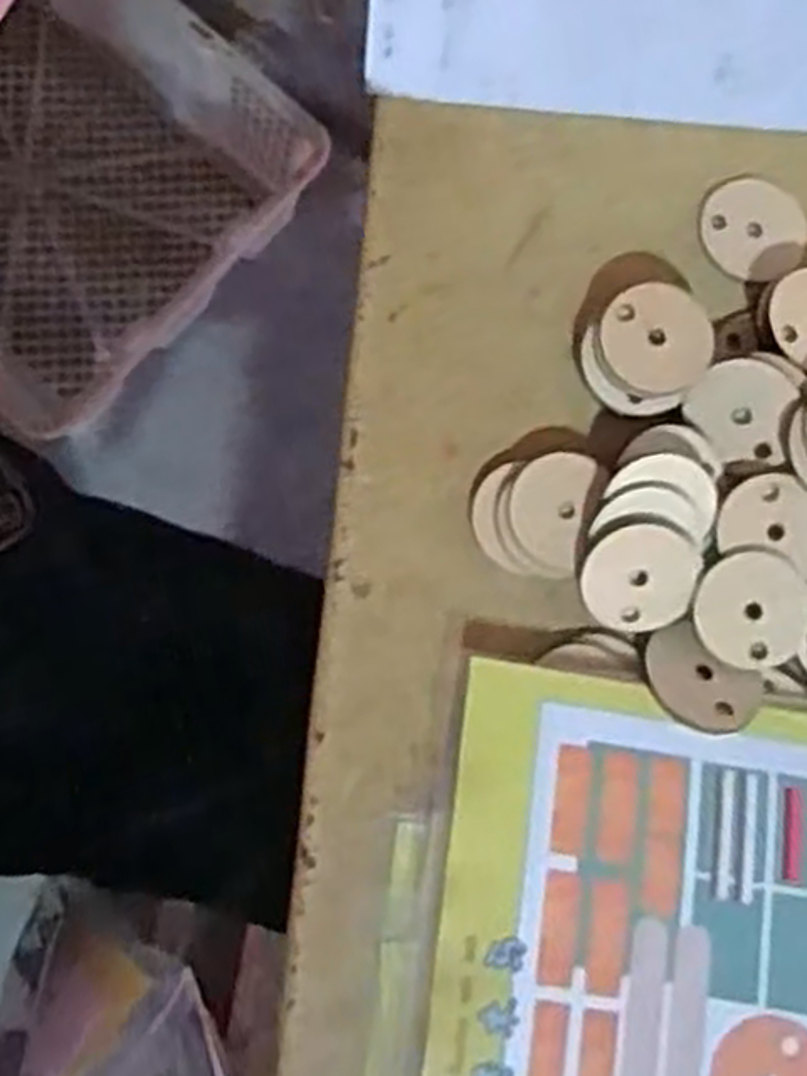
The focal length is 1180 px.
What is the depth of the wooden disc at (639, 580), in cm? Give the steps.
Edge pixels: (577, 577), (699, 577)
Physical span ≈ 3.5 cm
Span in pixels = 699 − 577 = 122 px
Depth = focal length × physical span ÷ span in pixels = 1180 × 3.5 ÷ 122 = 33.9 cm
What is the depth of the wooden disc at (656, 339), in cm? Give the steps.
Edge pixels: (597, 339), (715, 339)
Physical span ≈ 3.6 cm
Span in pixels = 715 − 597 = 118 px
Depth = focal length × physical span ÷ span in pixels = 1180 × 3.6 ÷ 118 = 36.0 cm
